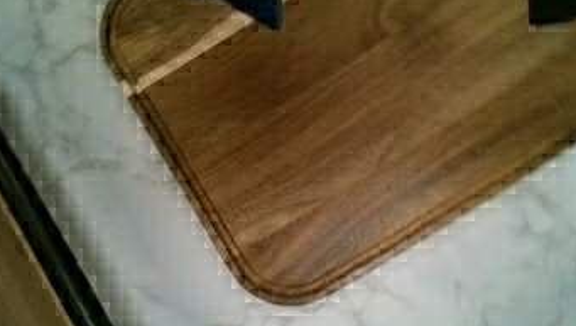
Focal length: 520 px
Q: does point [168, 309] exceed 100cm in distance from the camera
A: No.
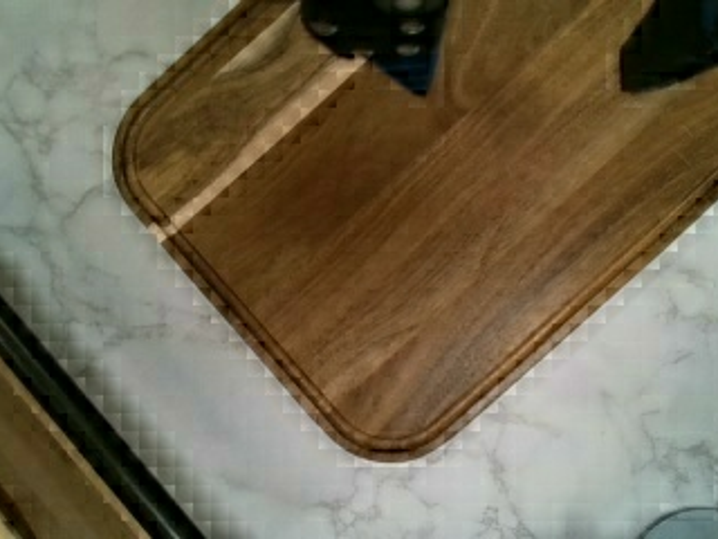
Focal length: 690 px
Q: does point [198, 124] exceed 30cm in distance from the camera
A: Yes.
